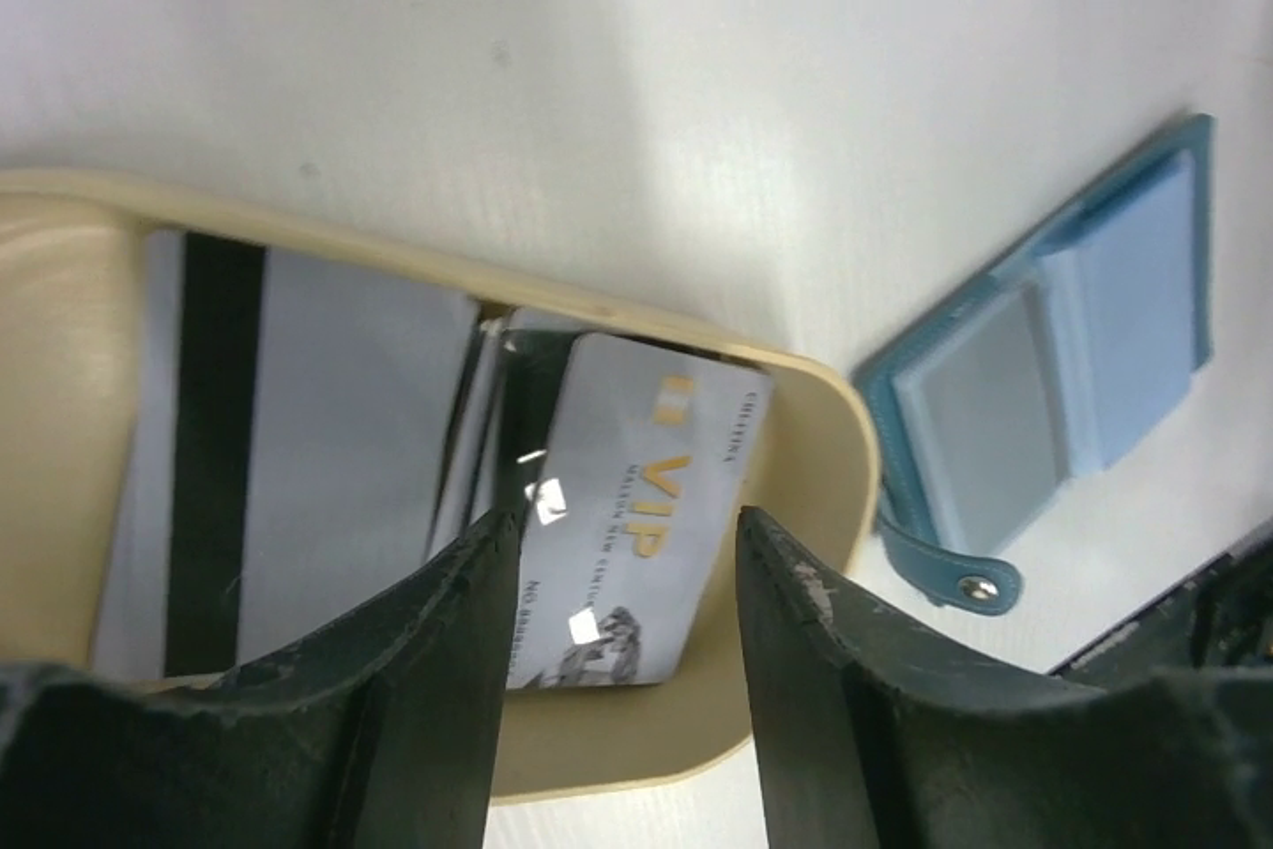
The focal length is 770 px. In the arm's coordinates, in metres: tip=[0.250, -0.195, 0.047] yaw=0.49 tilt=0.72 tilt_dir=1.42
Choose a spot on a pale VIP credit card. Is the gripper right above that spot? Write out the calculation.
Pale VIP credit card: at (635, 487)
Going straight down, the gripper lands at: (578, 483)
Gap right in the image: about 0.015 m
Gap up in the image: about -0.004 m
Image right, in the arm's axes = (cos(yaw), sin(yaw)) = (cos(0.49), sin(0.49)) = (0.882, 0.471)
Image up, in the arm's axes = (-sin(yaw), cos(yaw)) = (-0.471, 0.882)
Move = gap right * image right + gap up * image up = 0.015 * (0.882, 0.471) + (-0.004) * (-0.471, 0.882) = (0.015, 0.004) m
Goal = tip + move = (0.250, -0.195) + (0.015, 0.004) = (0.265, -0.191) m
Distance to move = sqrt(0.015^2 + 0.004^2) = 0.016 m
Lined up (within 0.02 m)? 0.016 < 0.02, so yes
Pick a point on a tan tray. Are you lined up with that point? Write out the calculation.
Tan tray: at (6, 246)
Going straight down, the gripper lands at: (578, 483)
Gap right in the image: about -0.093 m
Gap up in the image: about 0.054 m
Image right, in the arm's axes = (cos(yaw), sin(yaw)) = (cos(0.49), sin(0.49)) = (0.882, 0.471)
Image up, in the arm's axes = (-sin(yaw), cos(yaw)) = (-0.471, 0.882)
Move = gap right * image right + gap up * image up = -0.093 * (0.882, 0.471) + 0.054 * (-0.471, 0.882) = (-0.107, 0.004) m
Goal = tip + move = (0.250, -0.195) + (-0.107, 0.004) = (0.143, -0.191) m
Distance to move = sqrt((-0.107)^2 + 0.004^2) = 0.107 m
Lined up (within 0.02 m)? 0.107 >= 0.02, so no
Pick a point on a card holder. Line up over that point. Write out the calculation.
Card holder: at (1031, 381)
Going straight down, the gripper lands at: (578, 483)
Gap right in the image: about 0.168 m
Gap up in the image: about -0.002 m
Image right, in the arm's axes = (cos(yaw), sin(yaw)) = (cos(0.49), sin(0.49)) = (0.882, 0.471)
Image up, in the arm's axes = (-sin(yaw), cos(yaw)) = (-0.471, 0.882)
Move = gap right * image right + gap up * image up = 0.168 * (0.882, 0.471) + (-0.002) * (-0.471, 0.882) = (0.149, 0.077) m
Goal = tip + move = (0.250, -0.195) + (0.149, 0.077) = (0.399, -0.118) m
Distance to move = sqrt(0.149^2 + 0.077^2) = 0.168 m
Lined up to begin with (within 0.02 m)? 0.168 >= 0.02, so no
